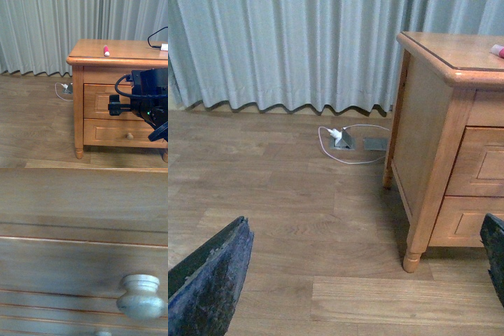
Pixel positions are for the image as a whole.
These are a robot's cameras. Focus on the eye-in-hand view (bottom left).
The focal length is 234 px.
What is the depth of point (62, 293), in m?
0.148
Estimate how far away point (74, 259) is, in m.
0.110
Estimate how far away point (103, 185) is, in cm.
7.2
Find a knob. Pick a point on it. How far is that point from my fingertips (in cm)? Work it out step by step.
Where the fingertips would meet: pixel (72, 293), depth: about 10.0 cm
Knob: pixel (141, 297), depth: about 10.9 cm
Ahead = object depth - fingertip depth = 10.9 - 10.0 = 0.9 cm
Right of the fingertips: about 3.3 cm
Down from the fingertips: about 0.4 cm
Total distance = sqrt(ahead^2 + right^2 + down^2) = sqrt(0.9^2 + 3.3^2 + 0.4^2) = 3.4 cm
